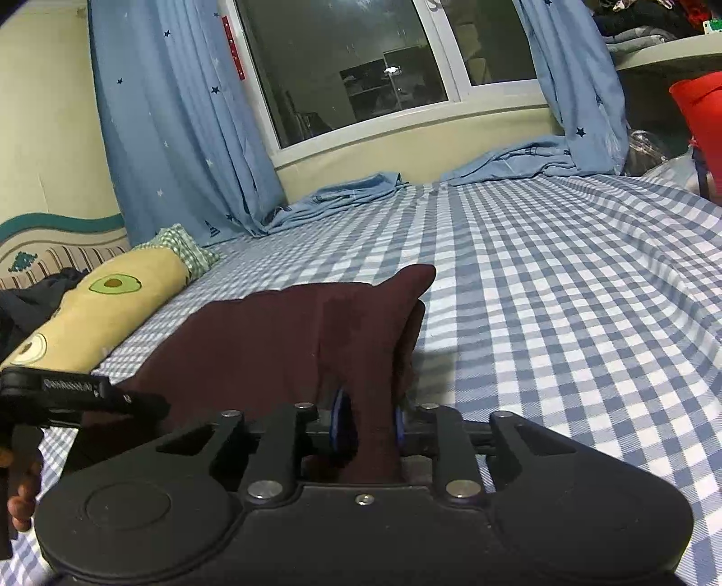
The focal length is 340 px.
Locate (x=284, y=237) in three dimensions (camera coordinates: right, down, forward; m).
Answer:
(-0.273, -0.243, 1.067)

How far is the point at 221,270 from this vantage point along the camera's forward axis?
3.042 feet

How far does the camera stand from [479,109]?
1047 mm

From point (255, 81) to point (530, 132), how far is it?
117.1 centimetres

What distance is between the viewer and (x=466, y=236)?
1.790ft

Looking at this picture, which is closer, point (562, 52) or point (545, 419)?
point (545, 419)

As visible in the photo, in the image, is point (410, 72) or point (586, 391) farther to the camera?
point (410, 72)

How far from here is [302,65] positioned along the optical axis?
1172 mm

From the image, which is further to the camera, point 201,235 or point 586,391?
point 201,235

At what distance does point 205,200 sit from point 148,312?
775mm

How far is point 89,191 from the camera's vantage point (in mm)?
1162

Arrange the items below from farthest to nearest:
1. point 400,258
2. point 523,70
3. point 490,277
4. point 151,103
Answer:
point 151,103 > point 523,70 > point 400,258 > point 490,277

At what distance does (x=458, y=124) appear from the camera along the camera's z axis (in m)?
1.094

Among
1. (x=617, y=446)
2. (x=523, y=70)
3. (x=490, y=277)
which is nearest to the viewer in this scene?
(x=617, y=446)

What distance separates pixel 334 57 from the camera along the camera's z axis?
3.726 feet

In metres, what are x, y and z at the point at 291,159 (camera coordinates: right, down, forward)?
(-0.316, -0.632, 1.280)

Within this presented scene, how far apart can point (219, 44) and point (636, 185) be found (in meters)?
1.494

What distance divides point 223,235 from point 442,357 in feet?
4.547

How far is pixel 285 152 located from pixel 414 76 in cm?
62.4

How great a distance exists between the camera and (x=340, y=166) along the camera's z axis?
1257 millimetres

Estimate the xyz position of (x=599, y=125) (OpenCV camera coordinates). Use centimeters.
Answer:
(69.0, -55.5, 71.2)

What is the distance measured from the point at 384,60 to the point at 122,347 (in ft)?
4.489

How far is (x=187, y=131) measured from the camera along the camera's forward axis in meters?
1.141
